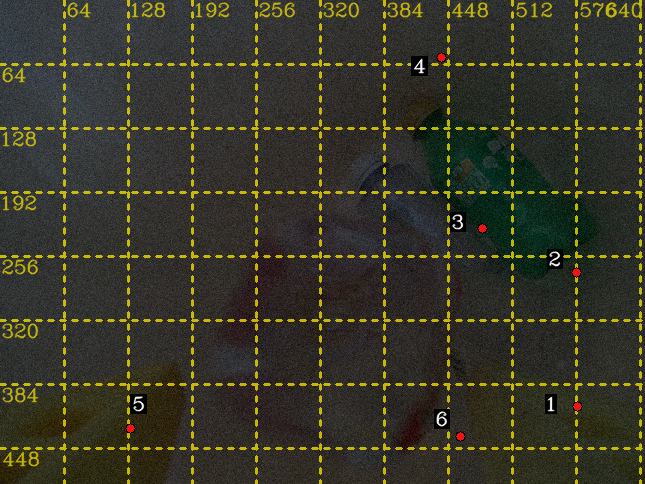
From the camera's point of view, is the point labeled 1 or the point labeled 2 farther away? the point labeled 2
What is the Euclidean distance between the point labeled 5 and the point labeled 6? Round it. 32 cm
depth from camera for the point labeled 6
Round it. 32 cm
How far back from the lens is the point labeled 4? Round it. 31 cm
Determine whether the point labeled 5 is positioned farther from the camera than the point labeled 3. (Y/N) N
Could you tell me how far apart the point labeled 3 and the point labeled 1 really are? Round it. 24 cm
